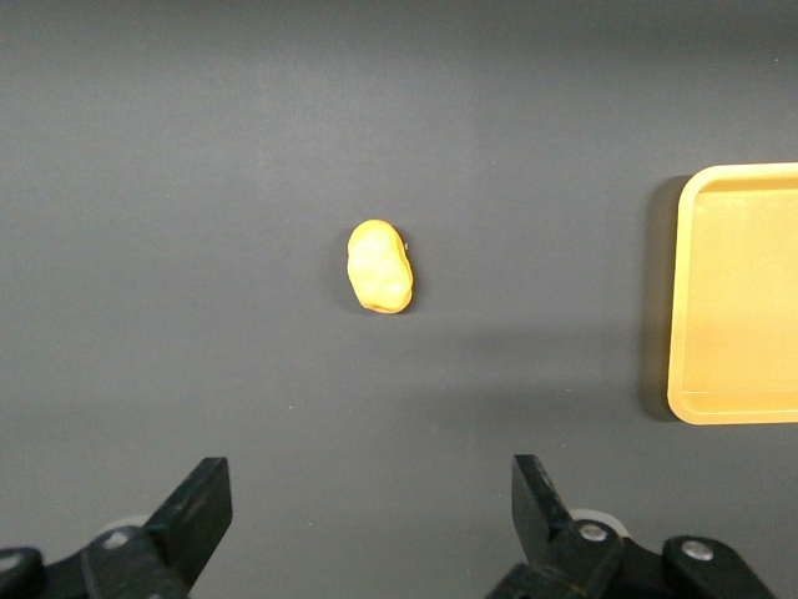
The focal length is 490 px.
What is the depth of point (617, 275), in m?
0.51
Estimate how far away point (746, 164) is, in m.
0.49
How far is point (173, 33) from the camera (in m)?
0.47
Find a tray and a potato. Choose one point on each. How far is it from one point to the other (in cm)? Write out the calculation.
Tray: pixel (742, 401), depth ≈ 52.0 cm
Potato: pixel (382, 265), depth ≈ 47.1 cm
Difference across the image ≈ 41.4 cm
Depth difference = 52.0 − 47.1 = 4.9 cm
Straight-line distance = √(difference across the image² + depth difference²) = √(41.4² + 4.9²) = 41.7 cm
